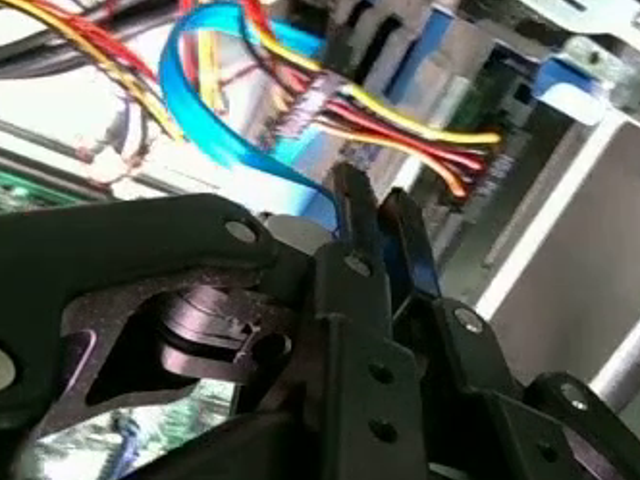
The spot at pixel [182, 6] — depth? Answer in inches. Number only.
9.1
The spot at pixel [473, 170] — depth? Answer in inches. Number only.
7.2
The spot at pixel [126, 301] — depth? Answer in inches. Number only.
3.7
